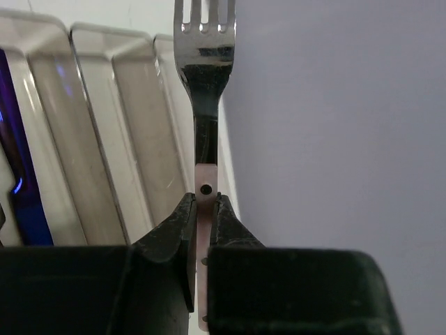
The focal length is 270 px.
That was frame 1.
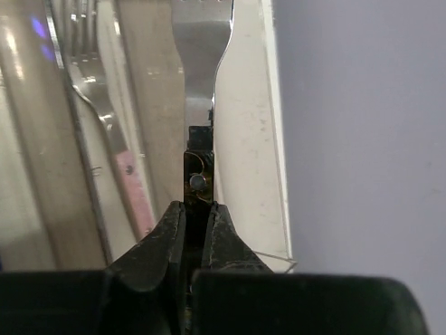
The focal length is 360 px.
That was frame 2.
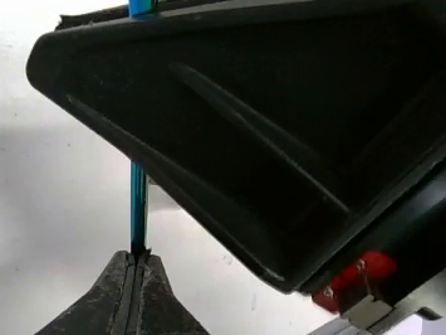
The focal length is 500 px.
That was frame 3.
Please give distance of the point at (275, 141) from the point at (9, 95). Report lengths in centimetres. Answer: about 17.7 centimeters
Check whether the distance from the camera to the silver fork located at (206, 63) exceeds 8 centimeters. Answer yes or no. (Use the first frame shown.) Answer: yes
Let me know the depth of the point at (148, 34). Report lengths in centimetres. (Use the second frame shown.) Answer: about 24.7 centimeters
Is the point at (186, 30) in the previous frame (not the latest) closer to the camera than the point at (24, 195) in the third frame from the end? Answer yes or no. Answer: yes
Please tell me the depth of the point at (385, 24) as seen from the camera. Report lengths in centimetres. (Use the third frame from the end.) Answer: about 36.7 centimeters
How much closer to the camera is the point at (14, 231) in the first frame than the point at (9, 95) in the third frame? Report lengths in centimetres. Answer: 3.9 centimeters
